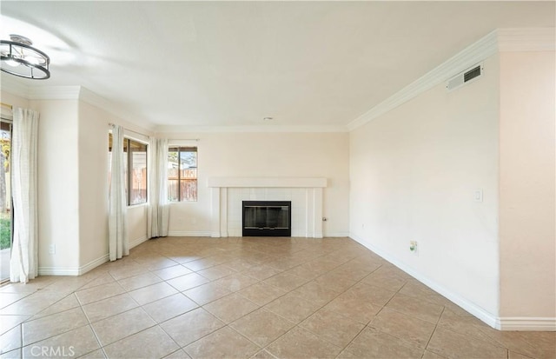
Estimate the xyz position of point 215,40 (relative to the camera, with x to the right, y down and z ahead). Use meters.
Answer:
(-0.53, -1.18, 1.83)

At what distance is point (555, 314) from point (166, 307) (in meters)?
3.51

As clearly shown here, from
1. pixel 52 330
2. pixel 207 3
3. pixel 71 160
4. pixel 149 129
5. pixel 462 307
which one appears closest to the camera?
pixel 207 3

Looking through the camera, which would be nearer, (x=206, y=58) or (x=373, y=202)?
(x=206, y=58)

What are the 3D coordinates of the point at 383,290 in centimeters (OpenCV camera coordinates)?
(124, 131, 254)

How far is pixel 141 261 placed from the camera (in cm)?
343

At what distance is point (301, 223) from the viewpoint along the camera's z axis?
4938 millimetres

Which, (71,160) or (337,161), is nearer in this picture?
(71,160)

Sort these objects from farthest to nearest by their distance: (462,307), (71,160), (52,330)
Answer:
1. (71,160)
2. (462,307)
3. (52,330)

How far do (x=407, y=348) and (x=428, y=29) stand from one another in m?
2.49

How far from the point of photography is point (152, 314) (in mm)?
2066

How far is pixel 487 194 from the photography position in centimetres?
192

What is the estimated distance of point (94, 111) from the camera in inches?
124

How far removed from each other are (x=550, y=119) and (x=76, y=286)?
5129 mm

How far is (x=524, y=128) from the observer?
183 centimetres

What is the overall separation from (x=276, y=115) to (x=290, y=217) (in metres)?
2.29

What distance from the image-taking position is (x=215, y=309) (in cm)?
215

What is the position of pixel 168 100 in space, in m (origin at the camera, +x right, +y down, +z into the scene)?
(-1.66, -1.20, 3.27)

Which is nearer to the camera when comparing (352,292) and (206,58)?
(206,58)

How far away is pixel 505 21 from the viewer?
5.45 ft

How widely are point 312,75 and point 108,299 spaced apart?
3327 mm

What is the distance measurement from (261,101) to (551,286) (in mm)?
3630

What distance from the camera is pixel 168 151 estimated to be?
4.97m
